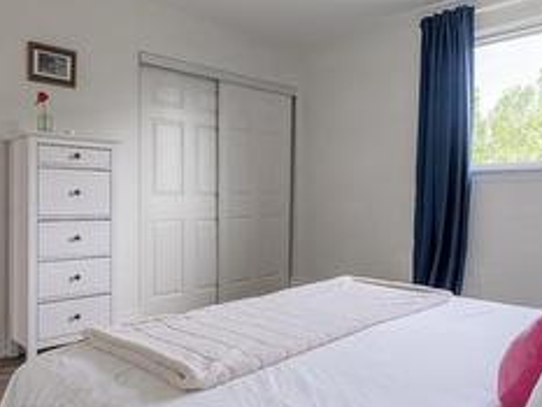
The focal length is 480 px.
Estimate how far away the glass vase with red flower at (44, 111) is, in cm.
292.2
